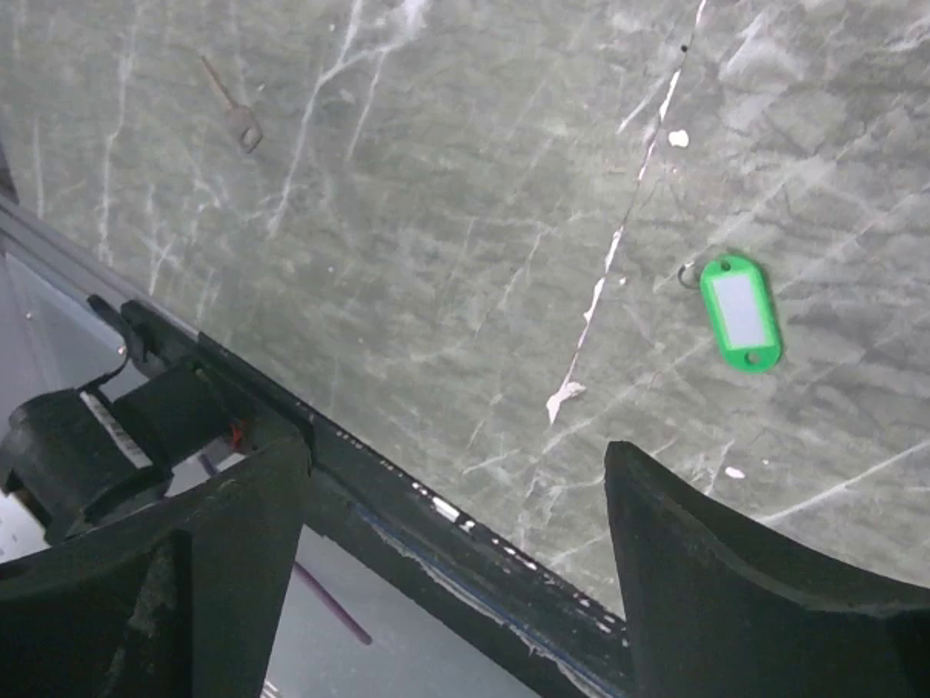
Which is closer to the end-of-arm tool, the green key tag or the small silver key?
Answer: the green key tag
